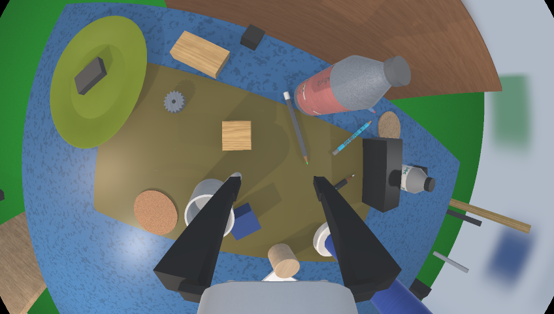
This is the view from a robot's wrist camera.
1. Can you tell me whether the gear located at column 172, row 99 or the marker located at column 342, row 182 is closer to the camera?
the gear
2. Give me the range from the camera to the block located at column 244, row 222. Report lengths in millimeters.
approximately 303 millimeters
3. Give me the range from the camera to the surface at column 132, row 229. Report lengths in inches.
approximately 11.3 inches
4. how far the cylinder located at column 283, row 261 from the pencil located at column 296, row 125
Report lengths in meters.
approximately 0.246 meters
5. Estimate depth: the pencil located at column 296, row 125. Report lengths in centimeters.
approximately 33.9 centimeters
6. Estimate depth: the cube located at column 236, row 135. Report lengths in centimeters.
approximately 27.9 centimeters
